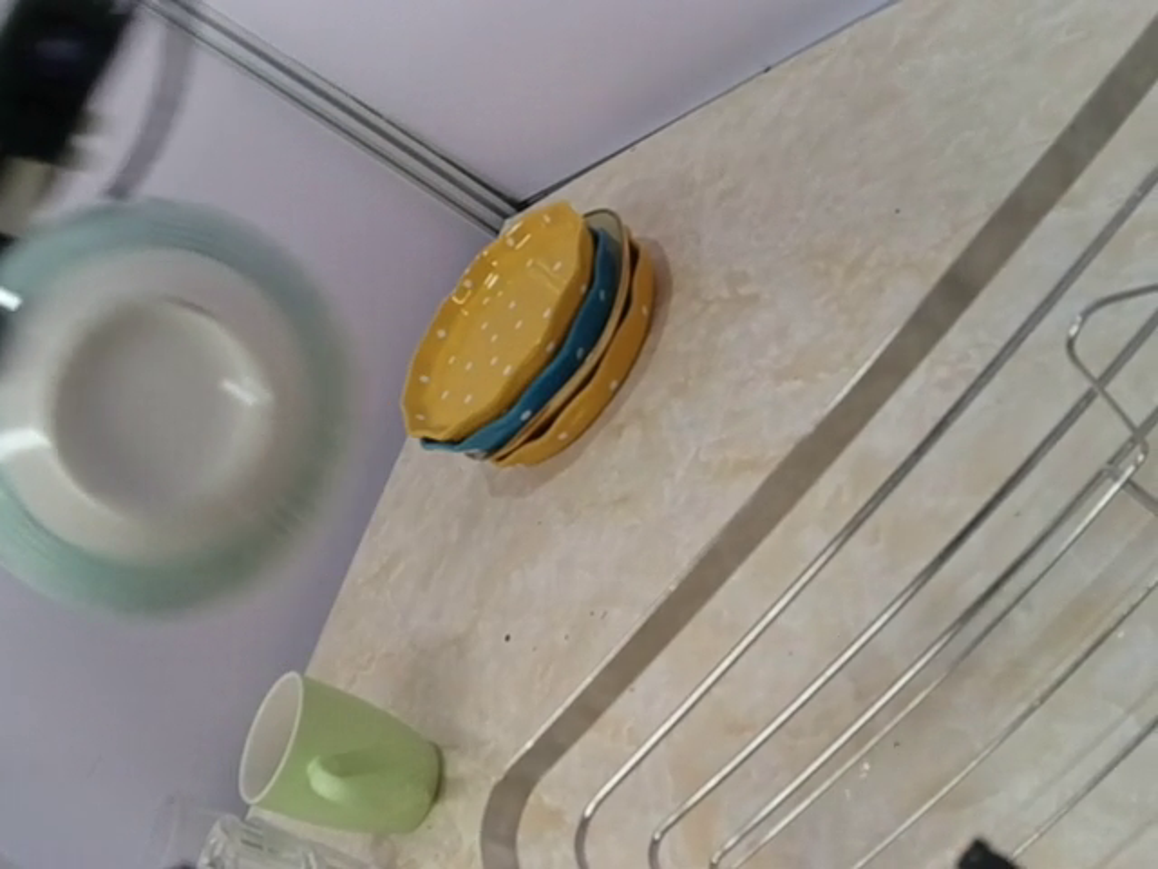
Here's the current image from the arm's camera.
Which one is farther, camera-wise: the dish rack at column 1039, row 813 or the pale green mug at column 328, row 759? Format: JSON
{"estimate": "pale green mug"}
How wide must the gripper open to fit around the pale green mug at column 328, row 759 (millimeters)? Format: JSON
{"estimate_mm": 75}
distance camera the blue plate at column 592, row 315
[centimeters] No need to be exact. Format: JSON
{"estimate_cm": 57}
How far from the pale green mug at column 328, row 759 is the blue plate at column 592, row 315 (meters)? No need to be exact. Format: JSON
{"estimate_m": 0.31}
